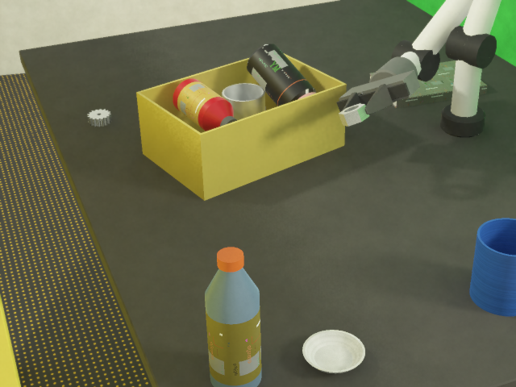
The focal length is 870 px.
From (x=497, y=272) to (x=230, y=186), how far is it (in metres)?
0.485

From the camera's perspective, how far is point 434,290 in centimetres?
119.3

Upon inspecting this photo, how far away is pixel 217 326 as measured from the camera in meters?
0.983

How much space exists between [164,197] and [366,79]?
1.927 ft

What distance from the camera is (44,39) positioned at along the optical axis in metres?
4.068

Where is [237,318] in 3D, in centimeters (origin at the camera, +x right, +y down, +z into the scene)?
(-2.3, 14.0, 97.1)

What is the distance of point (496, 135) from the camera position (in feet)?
5.158

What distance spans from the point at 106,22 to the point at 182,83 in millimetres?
2727

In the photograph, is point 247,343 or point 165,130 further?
point 165,130

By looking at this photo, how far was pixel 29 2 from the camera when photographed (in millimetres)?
3965

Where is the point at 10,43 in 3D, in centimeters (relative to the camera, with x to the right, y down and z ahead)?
(-115.8, -70.2, 404.8)

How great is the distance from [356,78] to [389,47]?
18.4 cm

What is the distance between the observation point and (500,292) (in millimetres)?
1127

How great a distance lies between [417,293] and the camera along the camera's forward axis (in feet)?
3.902

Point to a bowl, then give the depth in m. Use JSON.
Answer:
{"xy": [334, 351], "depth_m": 1.088}

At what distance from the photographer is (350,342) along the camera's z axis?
1.093 meters

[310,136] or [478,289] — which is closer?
[478,289]

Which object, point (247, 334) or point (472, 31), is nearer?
point (247, 334)
